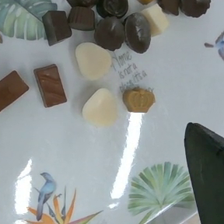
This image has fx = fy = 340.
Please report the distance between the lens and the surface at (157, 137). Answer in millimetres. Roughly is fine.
340 mm
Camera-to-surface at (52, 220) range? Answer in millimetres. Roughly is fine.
317 mm
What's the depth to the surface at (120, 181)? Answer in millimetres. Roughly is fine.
333 mm
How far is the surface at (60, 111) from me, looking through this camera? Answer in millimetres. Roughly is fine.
308 mm
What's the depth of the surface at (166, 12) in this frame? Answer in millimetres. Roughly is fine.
327 mm
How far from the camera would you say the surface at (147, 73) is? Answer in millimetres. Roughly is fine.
330 mm
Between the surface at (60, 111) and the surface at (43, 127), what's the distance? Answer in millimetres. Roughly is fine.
22 mm
